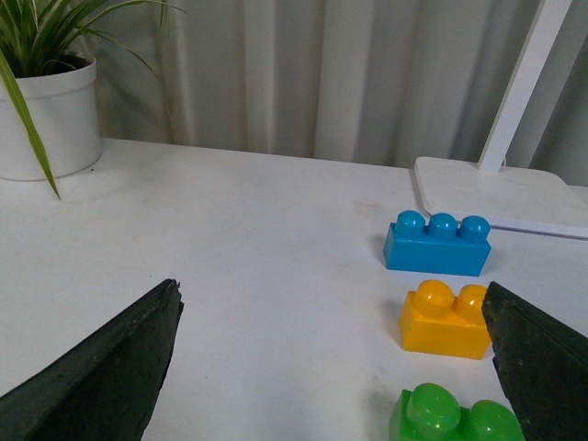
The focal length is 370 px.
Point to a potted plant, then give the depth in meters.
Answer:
[45, 110], 0.426 meters

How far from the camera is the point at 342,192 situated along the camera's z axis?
51.0 centimetres

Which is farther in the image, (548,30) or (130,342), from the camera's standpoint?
(548,30)

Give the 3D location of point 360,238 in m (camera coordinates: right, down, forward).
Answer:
(0.077, 0.014, 0.421)

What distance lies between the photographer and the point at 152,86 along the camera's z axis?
63.4cm

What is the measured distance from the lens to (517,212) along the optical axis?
453 millimetres

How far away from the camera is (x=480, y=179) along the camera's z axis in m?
0.53

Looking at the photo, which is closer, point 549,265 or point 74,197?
point 549,265

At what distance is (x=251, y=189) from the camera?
502mm

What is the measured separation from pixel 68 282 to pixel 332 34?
476 millimetres

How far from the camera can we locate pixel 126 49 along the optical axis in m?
0.58

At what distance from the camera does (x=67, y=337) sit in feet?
0.95

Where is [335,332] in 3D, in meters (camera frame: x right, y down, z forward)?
(0.035, 0.089, 0.306)

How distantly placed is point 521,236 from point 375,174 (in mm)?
217

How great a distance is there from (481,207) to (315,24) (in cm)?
36.4

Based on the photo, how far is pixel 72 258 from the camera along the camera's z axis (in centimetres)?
36.7

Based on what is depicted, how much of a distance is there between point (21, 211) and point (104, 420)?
462 mm

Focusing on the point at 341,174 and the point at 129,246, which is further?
the point at 341,174
